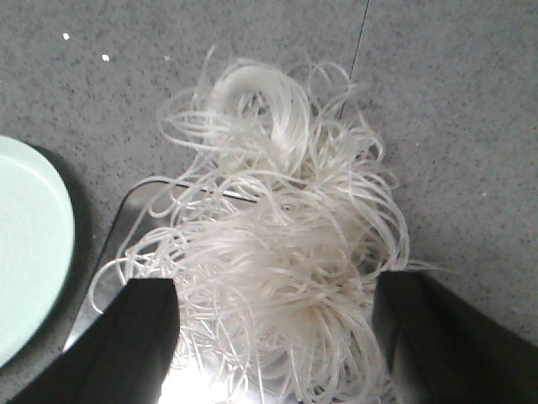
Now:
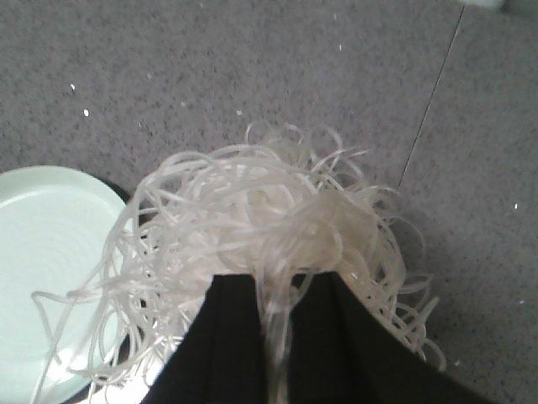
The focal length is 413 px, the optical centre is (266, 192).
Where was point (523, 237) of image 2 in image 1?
[477, 134]
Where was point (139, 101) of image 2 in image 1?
[56, 61]
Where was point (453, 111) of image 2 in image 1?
[388, 27]
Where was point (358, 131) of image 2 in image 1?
[295, 59]
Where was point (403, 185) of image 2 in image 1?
[348, 103]
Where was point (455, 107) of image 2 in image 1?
[389, 23]
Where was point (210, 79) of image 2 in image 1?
[132, 30]
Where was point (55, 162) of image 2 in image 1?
out of view
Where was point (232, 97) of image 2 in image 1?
[158, 44]
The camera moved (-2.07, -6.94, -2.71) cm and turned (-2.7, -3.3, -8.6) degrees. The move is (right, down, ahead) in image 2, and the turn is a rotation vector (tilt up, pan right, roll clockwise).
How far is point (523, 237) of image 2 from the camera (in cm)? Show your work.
Same point in image 1: (477, 134)
Lens distortion: small
Without the rotation = (477, 134) rotated by (2.7, 3.3, 8.6) degrees = (517, 147)
Parallax in y = 147 - 237 = -90 px
Pixels from centre = 147 - 192 = -45 px
Depth = (focal length * move down - pixels from centre * move ahead) / parallax = (413 * (-6.94) - (-45) * (-2.71)) / (-90) = (-2866.22 - 121.95) / (-90) = -2988.17 / (-90) = 33.2 cm
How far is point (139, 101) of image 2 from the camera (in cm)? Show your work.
Same point in image 1: (56, 61)
Lens distortion: small
Without the rotation = (56, 61) rotated by (2.7, 3.3, 8.6) degrees = (105, 15)
Parallax in y = 15 - 101 = -86 px
Pixels from centre = 15 - 192 = -177 px
Depth = (focal length * move down - pixels from centre * move ahead) / parallax = (413 * (-6.94) - (-177) * (-2.71)) / (-86) = (-2866.22 - 479.67) / (-86) = -3345.89 / (-86) = 38.9 cm
